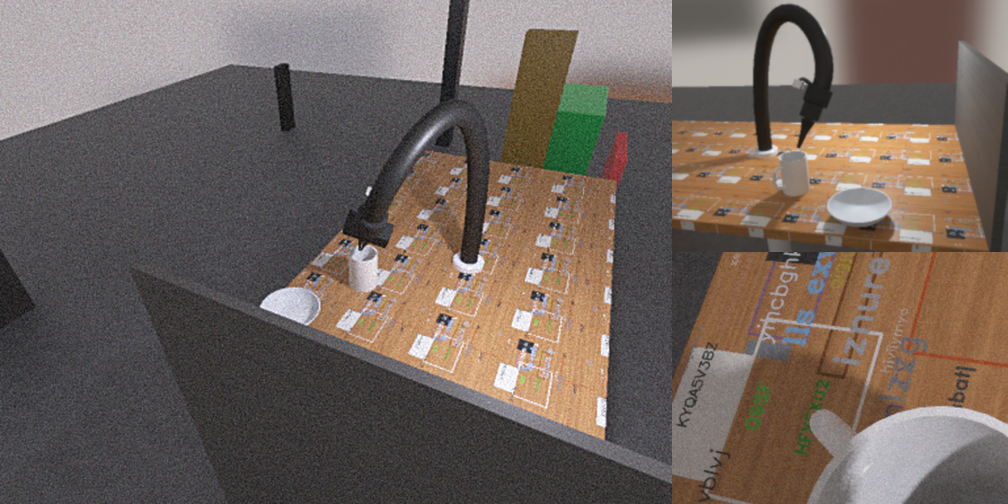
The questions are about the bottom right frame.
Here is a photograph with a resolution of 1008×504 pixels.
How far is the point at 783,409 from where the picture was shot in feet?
1.133

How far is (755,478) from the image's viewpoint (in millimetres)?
336

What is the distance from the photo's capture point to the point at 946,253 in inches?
13.61

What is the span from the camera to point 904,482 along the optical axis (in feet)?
0.814

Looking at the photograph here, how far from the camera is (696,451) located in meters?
0.354

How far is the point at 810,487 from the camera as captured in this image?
32.4 centimetres

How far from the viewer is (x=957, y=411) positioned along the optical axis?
0.642 ft
